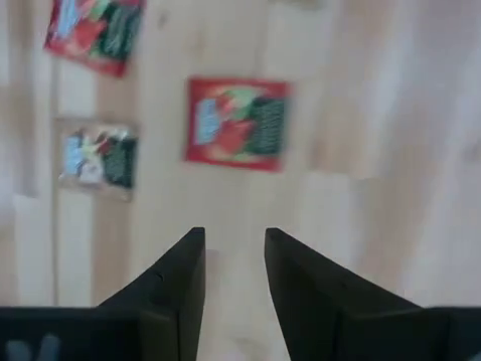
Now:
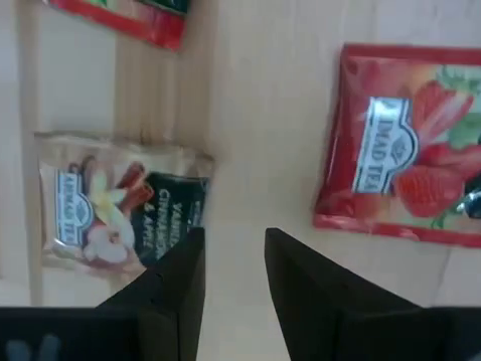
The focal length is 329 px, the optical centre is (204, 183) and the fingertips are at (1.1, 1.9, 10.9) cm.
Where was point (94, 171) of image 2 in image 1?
[84, 135]
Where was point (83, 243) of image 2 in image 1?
[78, 173]
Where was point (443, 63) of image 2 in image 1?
[228, 85]
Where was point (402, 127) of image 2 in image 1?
[214, 112]
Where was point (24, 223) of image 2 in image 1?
[50, 164]
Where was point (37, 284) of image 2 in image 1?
[55, 198]
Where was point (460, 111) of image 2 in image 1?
[236, 105]
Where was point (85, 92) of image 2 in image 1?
[80, 98]
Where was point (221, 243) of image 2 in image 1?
[147, 170]
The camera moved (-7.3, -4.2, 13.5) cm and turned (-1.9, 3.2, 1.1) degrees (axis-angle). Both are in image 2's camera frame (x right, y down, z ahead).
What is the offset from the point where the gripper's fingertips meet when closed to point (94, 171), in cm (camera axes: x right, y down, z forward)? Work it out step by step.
Same point in image 1: (84, 135)
Lens distortion: small
Without the rotation = (84, 135) rotated by (1.9, -3.2, -1.1) degrees = (61, 125)
Disparity in y = 125 - 171 = -46 px
Pixels from centre = 125 - 183 = -58 px
Depth = (focal length * move down - pixels from centre * move ahead) / disparity = (329 * (-4.2) - (-58) * 13.5) / (-46) = (-1381.8 - (-783)) / (-46) = -598.8 / (-46) = 13.0 cm
Right of the camera = (x - centre x) * depth / focal length = (94 - 204) * 13.0 / 329 = -4.3 cm
Down from the camera = (y - centre y) * depth / focal length = (171 - 183) * 13.0 / 329 = -0.5 cm
Offset = (right, down, depth) - fingertips = (-4.3, -0.5, 13.0) - (1.1, 1.9, 10.9) = (-5.4, -2.4, 2.1) cm
Between the fingers? no
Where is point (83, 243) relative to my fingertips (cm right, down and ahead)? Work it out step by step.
Same point in image 1: (78, 173)
Lens distortion: small
Without the rotation = (78, 173) rotated by (1.9, -3.2, -1.1) degrees = (56, 164)
Disparity in y = 164 - 243 = -79 px
Pixels from centre = 164 - 183 = -19 px
Depth = (focal length * move down - pixels from centre * move ahead) / disparity = (329 * (-4.2) - (-19) * 13.5) / (-79) = (-1381.8 - (-256.5)) / (-79) = -1125.3 / (-79) = 14.2 cm
Right of the camera = (x - centre x) * depth / focal length = (83 - 204) * 14.2 / 329 = -5.2 cm
Down from the camera = (y - centre y) * depth / focal length = (243 - 183) * 14.2 / 329 = 2.6 cm
Offset = (right, down, depth) - fingertips = (-5.2, 2.6, 14.2) - (1.1, 1.9, 10.9) = (-6.3, 0.7, 3.3) cm
Between the fingers? no
